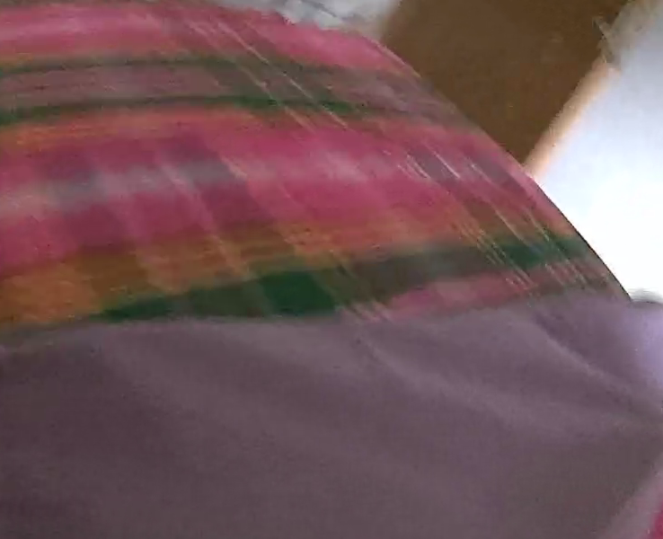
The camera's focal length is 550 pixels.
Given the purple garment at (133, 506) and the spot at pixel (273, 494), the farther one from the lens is the spot at pixel (273, 494).
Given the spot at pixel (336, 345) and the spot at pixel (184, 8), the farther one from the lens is the spot at pixel (184, 8).
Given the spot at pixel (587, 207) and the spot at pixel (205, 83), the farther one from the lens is the spot at pixel (587, 207).
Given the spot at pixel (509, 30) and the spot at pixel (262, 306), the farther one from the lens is the spot at pixel (509, 30).
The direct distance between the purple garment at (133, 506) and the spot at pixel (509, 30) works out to 56.4 in.
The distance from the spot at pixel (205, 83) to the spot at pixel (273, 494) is 13.5 in.
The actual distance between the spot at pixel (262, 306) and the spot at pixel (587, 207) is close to 53.3 in.
